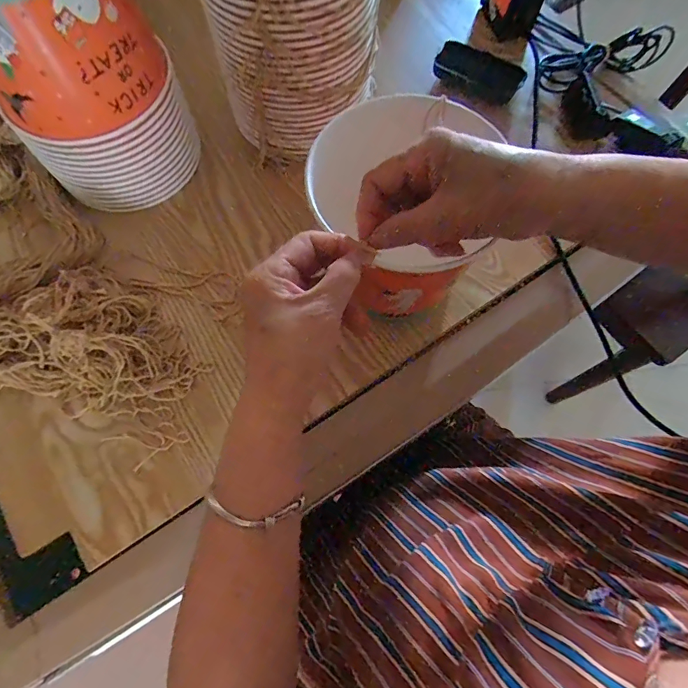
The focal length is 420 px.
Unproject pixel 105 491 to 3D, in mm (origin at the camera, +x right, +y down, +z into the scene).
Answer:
(-210, 130, 369)

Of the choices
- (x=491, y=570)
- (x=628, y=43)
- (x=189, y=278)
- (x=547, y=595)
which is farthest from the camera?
(x=628, y=43)

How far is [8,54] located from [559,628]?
51.9 centimetres

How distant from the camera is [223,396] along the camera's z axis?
1.309 ft

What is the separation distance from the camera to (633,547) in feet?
0.78

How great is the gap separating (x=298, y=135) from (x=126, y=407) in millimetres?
331

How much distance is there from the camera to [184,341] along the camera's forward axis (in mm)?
413

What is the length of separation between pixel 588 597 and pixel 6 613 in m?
0.43

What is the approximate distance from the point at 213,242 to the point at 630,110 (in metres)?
0.50

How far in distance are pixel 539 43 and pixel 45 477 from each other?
752mm

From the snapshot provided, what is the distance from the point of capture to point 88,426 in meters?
0.39

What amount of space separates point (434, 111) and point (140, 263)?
1.058 feet

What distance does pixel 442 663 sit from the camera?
0.739ft

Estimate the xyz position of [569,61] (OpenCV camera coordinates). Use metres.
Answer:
(0.281, -0.353, 0.526)

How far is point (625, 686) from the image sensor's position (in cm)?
16.9

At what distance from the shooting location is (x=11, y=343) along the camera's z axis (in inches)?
14.91

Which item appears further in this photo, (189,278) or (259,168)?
(259,168)

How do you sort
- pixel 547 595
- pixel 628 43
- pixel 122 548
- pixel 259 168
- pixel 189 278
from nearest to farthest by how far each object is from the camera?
1. pixel 547 595
2. pixel 122 548
3. pixel 189 278
4. pixel 259 168
5. pixel 628 43

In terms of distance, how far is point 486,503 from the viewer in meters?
0.34

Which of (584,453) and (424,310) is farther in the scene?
(424,310)

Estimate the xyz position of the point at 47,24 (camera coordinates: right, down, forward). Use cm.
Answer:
(-21.5, -23.2, 30.5)

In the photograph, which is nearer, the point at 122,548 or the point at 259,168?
the point at 122,548

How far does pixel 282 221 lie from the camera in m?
0.47
